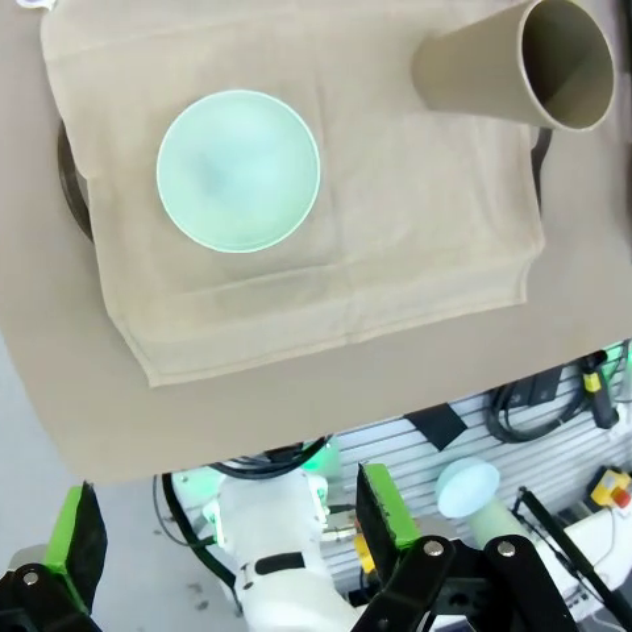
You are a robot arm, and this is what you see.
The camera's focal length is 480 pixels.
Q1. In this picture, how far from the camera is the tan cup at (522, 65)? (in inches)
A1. 8.1

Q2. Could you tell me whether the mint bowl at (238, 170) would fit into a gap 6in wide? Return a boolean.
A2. True

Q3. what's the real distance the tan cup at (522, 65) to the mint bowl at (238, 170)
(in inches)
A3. 7.9

